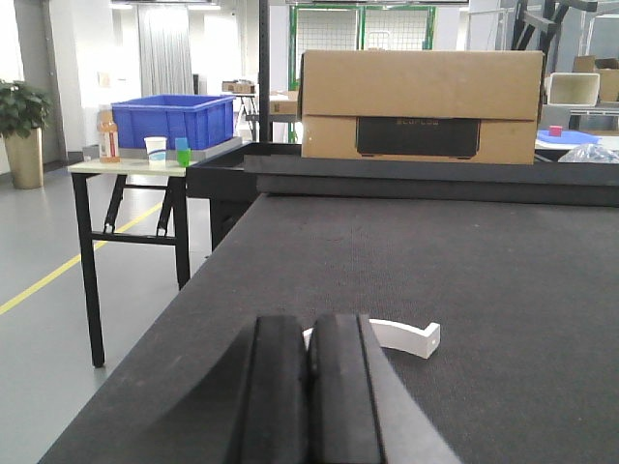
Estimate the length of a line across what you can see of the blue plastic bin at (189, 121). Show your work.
Actual span ≈ 47.3 cm
Opposite edges: (114, 120), (232, 123)
Span in the image = √((232 − 114)² + (123 − 120)²) = 118 px
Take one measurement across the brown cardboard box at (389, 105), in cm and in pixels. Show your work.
Actual span ≈ 48.7 cm
Opposite edges: (302, 105), (538, 107)
Span in the image = √((538 − 302)² + (107 − 105)²) = 236 px
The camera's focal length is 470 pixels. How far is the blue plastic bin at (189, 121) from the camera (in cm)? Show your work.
Depth = focal length × actual span ÷ span in the image = 470 × 47.3 ÷ 118 = 188.4 cm
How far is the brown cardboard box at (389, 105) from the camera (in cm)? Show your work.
Depth = focal length × actual span ÷ span in the image = 470 × 48.7 ÷ 236 = 97.0 cm
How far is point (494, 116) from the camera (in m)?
0.986
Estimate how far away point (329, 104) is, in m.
1.021
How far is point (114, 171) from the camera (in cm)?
157.8
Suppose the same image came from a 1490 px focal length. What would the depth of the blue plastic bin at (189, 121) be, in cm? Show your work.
Depth = focal length × actual span ÷ span in the image = 1490 × 47.3 ÷ 118 = 597.3 cm
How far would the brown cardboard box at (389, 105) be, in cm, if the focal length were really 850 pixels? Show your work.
Depth = focal length × actual span ÷ span in the image = 850 × 48.7 ÷ 236 = 175.4 cm
